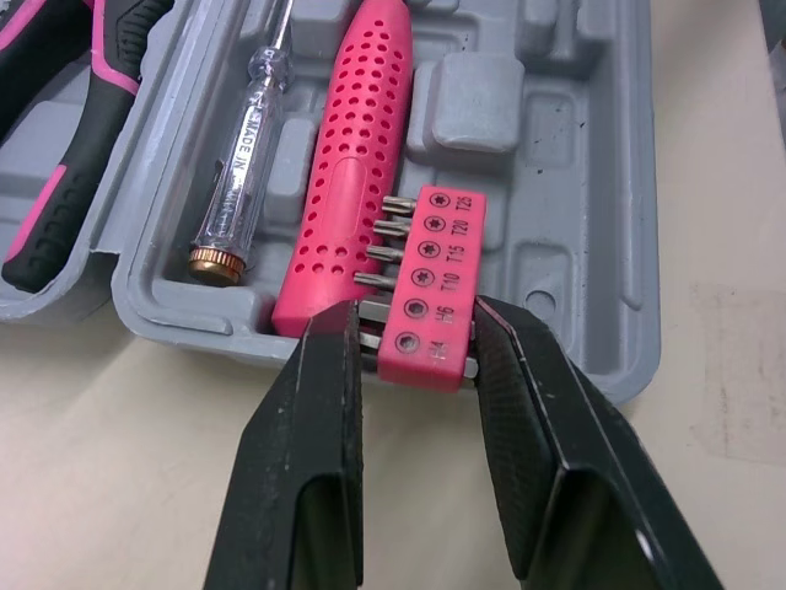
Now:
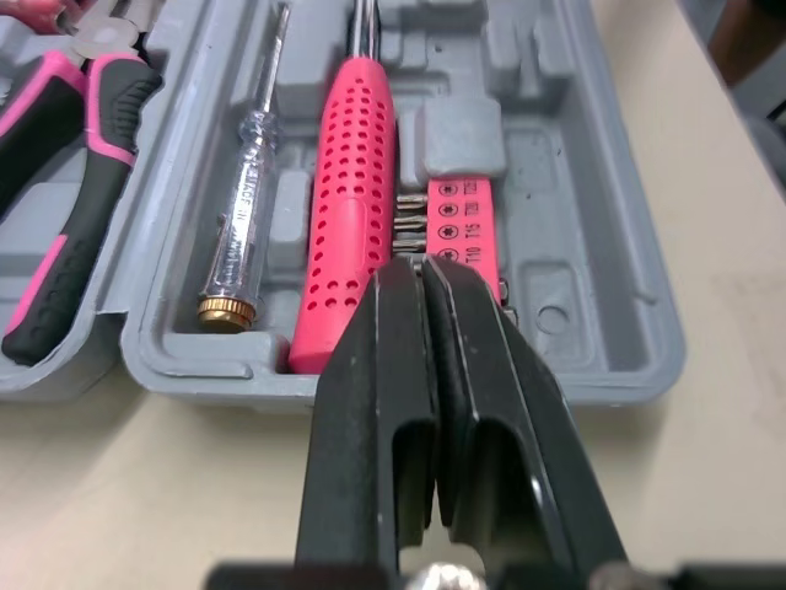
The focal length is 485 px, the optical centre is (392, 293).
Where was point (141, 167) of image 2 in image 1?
[143, 100]
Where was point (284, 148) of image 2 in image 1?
[294, 88]
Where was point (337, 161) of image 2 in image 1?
[343, 115]
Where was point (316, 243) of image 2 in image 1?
[311, 202]
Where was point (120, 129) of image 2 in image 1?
[125, 53]
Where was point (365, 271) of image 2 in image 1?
[356, 238]
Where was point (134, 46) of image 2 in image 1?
out of view
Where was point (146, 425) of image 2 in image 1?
[135, 361]
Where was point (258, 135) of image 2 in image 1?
[266, 75]
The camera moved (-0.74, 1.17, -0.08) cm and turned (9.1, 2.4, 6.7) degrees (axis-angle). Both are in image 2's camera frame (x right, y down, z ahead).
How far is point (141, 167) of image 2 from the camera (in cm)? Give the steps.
Match in image 1: (143, 100)
Lens distortion: small
Without the rotation = (143, 100) rotated by (-9.1, -2.4, -6.7) degrees = (112, 211)
Shift in y = 211 - 167 = 44 px
Pixels from centre = 211 - 293 = -82 px
Depth = (focal length · move down - pixels from centre · move ahead) / shift = (485 · 1.17 - (-82) · (-0.08)) / 44 = (567.45 - 6.56) / 44 = 560.89 / 44 = 12.7 cm
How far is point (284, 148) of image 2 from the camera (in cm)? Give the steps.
Match in image 1: (294, 88)
Lens distortion: small
Without the rotation = (294, 88) rotated by (-9.1, -2.4, -6.7) degrees = (260, 185)
Shift in y = 185 - 148 = 37 px
Pixels from centre = 185 - 293 = -108 px
Depth = (focal length · move down - pixels from centre · move ahead) / shift = (485 · 1.17 - (-108) · (-0.08)) / 37 = (567.45 - 8.64) / 37 = 558.81 / 37 = 15.1 cm
